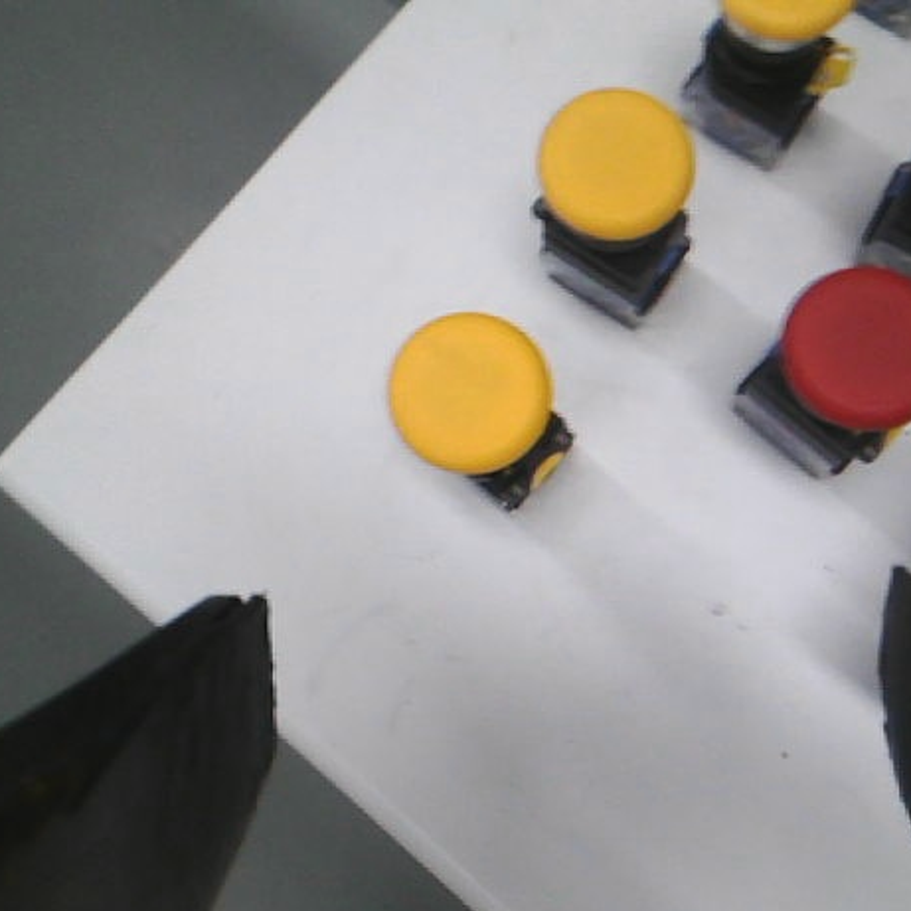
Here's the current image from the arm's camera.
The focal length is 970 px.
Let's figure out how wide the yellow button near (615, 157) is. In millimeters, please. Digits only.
37

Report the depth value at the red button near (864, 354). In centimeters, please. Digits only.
22

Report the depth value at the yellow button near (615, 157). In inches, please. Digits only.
9

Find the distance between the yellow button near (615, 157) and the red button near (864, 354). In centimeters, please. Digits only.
7

